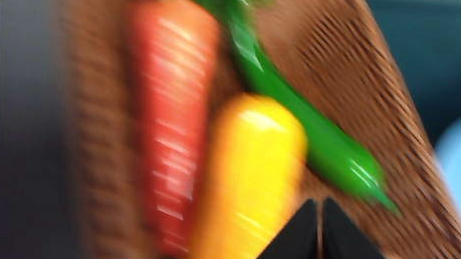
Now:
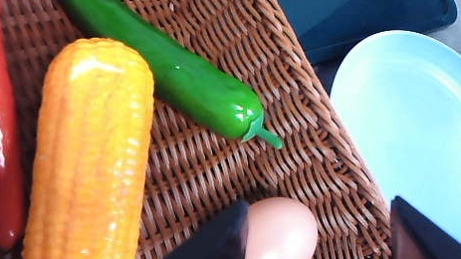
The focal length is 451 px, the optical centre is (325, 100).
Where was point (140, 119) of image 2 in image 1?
[289, 166]
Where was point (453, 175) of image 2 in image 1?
out of view
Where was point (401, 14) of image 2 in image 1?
out of view
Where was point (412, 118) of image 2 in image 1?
out of view
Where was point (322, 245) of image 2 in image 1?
out of view
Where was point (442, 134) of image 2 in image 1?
out of view
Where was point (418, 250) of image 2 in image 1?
on the gripper
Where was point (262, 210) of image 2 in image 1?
out of view
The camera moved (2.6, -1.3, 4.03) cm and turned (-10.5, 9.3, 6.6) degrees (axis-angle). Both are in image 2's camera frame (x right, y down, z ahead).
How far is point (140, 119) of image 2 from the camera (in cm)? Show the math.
In image 1: (289, 166)
Lens distortion: small
Without the rotation = (289, 166) rotated by (10.5, -9.3, -6.6) degrees = (218, 92)
Shift in x = 218 − 140 = 78 px
Pixels from centre = 218 − 325 = -107 px
Depth = (focal length × move right − pixels from centre × move ahead) ÷ shift = (451 × 2.6 − (-107) × 4.03) ÷ 78 = (1172.6 − (-431.21)) ÷ 78 = 1603.81 ÷ 78 = 20.6 cm
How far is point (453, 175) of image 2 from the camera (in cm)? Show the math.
In image 1: out of view, so can't triangulate
Depth by eye ≈ 38.5 cm
